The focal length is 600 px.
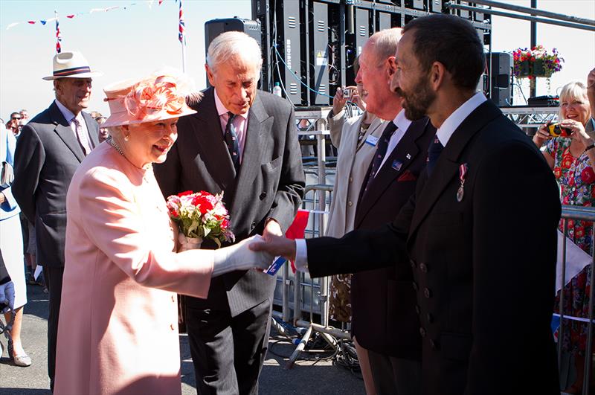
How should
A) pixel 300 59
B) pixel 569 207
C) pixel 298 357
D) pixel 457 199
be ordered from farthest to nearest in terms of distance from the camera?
pixel 300 59
pixel 298 357
pixel 569 207
pixel 457 199

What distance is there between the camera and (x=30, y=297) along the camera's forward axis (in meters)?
7.73

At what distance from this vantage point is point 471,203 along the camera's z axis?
1.76 metres

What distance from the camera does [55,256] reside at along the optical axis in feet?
14.2

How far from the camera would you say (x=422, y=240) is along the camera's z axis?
6.45 ft

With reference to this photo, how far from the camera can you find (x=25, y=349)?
5609mm

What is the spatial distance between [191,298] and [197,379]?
466 millimetres

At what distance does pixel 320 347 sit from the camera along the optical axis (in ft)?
17.8

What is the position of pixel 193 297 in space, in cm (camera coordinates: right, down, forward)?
(-56, 54, 325)

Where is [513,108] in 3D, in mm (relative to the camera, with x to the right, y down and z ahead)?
(4308, -1765, 12062)

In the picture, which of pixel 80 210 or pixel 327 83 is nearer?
pixel 80 210

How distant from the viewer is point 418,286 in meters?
2.05

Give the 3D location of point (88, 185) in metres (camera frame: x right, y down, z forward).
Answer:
(-0.81, -0.05, 2.33)

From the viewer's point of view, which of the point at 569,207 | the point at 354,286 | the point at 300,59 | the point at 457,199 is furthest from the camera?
the point at 300,59

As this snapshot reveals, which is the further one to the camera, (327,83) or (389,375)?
(327,83)

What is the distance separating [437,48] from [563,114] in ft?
11.9

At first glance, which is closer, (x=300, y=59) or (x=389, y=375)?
(x=389, y=375)

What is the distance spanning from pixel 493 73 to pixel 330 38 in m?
6.75

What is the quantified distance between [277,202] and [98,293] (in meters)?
1.29

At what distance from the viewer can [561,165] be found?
4.66 metres

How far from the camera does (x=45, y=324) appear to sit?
6414mm

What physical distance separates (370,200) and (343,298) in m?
0.86

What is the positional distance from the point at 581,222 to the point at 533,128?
10.5 metres
